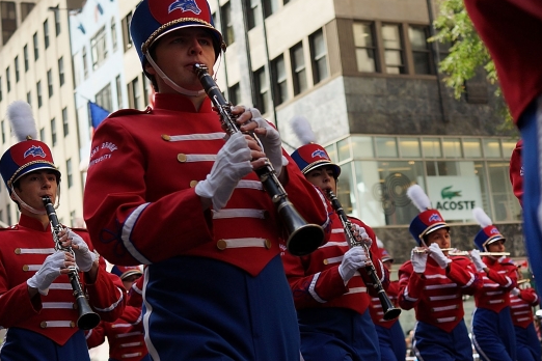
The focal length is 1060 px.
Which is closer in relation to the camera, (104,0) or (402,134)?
(402,134)

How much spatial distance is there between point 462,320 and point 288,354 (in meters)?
5.78

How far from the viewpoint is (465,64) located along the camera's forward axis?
20412 mm

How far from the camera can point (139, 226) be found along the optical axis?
360 cm

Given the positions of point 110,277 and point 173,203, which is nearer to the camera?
point 173,203

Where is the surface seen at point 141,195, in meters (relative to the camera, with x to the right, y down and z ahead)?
(-0.47, 0.05, 3.83)

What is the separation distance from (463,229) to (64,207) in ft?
99.1

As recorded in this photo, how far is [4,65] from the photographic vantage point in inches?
2846

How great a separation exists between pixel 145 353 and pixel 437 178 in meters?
25.4

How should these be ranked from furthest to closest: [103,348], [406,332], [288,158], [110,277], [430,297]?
[103,348], [406,332], [430,297], [110,277], [288,158]

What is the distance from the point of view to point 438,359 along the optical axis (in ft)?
29.3

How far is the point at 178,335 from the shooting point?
11.8ft

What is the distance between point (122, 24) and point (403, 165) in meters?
20.2

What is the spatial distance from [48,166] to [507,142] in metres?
30.8

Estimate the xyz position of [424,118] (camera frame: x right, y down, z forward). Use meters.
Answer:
(4.91, -1.97, 34.47)

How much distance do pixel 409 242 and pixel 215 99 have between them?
98.7 ft

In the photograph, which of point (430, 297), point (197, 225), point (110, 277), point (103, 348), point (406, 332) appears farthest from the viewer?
point (103, 348)

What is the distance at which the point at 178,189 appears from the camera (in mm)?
3965

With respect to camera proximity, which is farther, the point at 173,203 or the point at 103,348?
the point at 103,348

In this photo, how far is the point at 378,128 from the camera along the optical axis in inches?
1314

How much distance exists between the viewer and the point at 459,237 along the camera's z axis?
3342 cm

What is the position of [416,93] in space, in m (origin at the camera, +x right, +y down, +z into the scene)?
(4.67, -2.77, 34.49)

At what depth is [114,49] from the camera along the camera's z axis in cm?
5032
